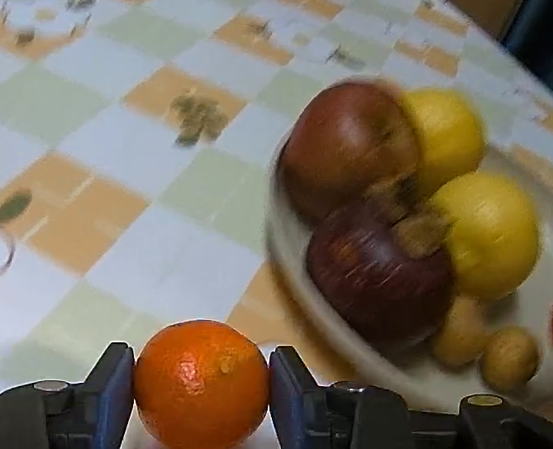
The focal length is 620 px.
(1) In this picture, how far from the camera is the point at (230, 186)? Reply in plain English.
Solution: In camera coordinates, the point at (230, 186) has a depth of 29.5cm.
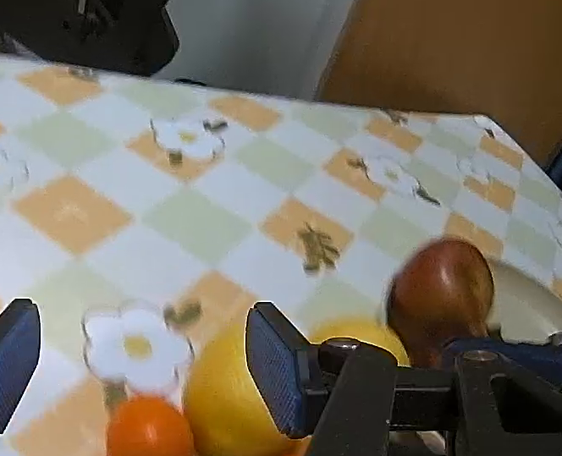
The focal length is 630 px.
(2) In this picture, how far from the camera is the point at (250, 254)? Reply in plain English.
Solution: In camera coordinates, the point at (250, 254) has a depth of 39.6cm.
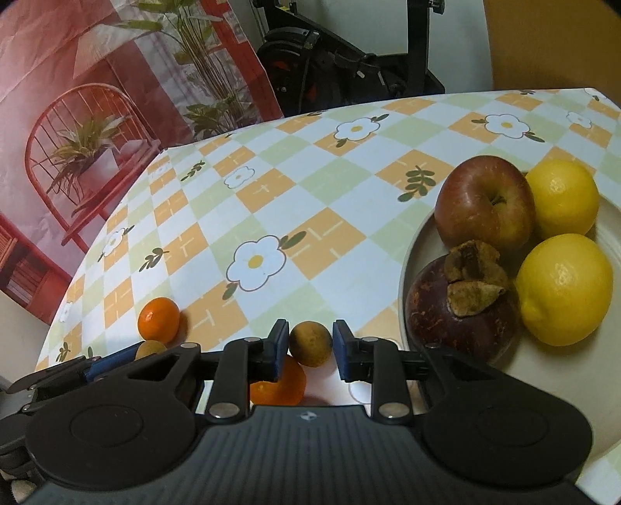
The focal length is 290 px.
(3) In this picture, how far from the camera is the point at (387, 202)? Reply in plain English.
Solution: In camera coordinates, the point at (387, 202) has a depth of 23.5cm.
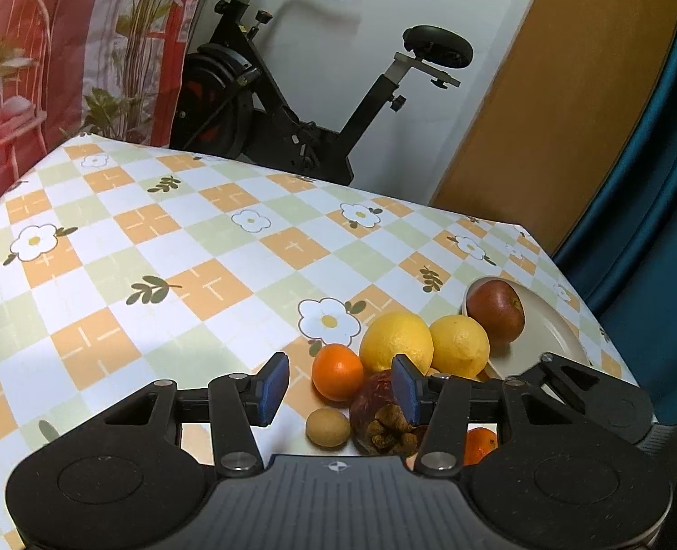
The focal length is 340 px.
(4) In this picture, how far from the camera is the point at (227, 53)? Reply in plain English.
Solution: In camera coordinates, the point at (227, 53) has a depth of 91.5cm.
